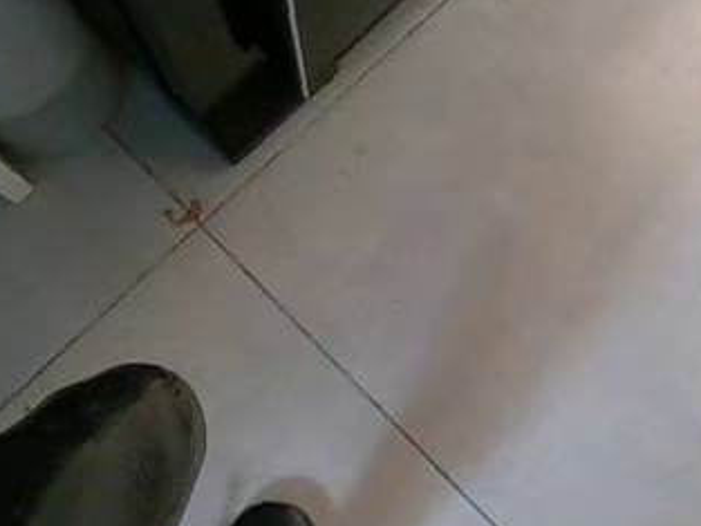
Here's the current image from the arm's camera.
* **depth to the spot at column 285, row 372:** 67 centimetres.
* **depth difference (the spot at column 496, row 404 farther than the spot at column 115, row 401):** 58 centimetres.
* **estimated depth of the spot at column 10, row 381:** 68 centimetres.
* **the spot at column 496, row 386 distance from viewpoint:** 67 centimetres.
